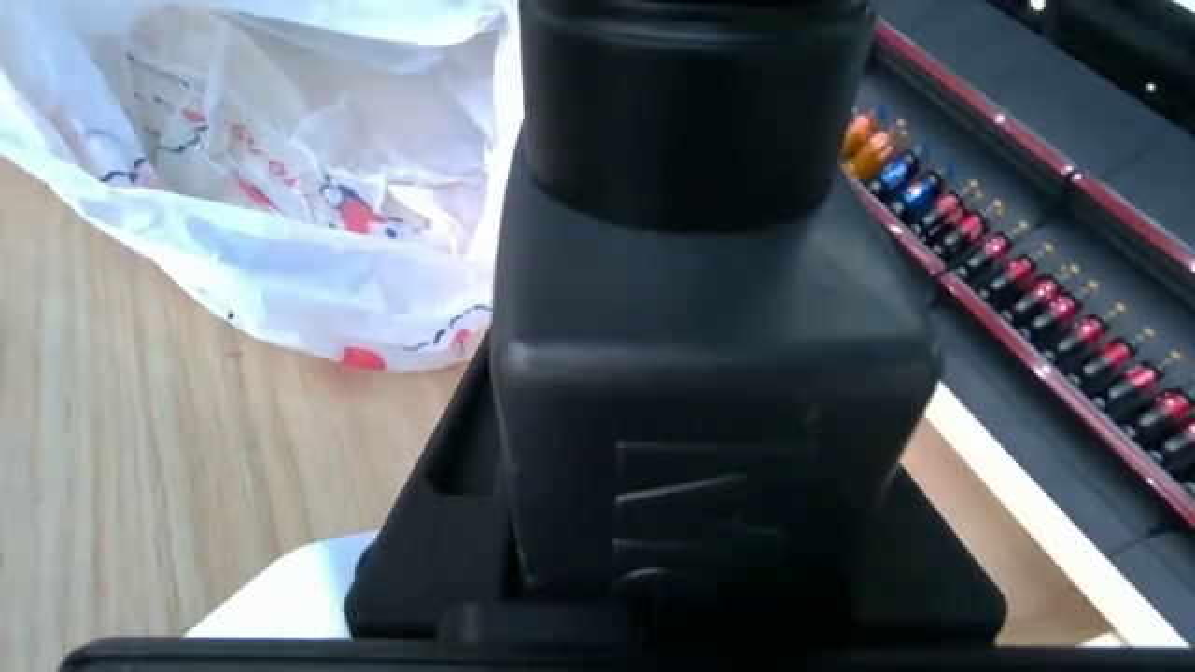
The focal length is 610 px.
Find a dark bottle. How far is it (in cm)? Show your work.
Position in the image: (1076, 344)
Endpoints: (1055, 362), (1123, 306)
Apparent span = √((1123 - 1055)² + (362 - 306)²) = 88 px
True span ≈ 23.1 cm
Depth = focal length · true span / apparent span = 610 · 23.1 / 88 = 160.1 cm
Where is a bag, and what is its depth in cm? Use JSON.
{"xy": [275, 137], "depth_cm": 34.1}
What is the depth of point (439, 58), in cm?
40.8
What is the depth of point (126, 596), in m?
0.15
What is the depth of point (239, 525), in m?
0.18
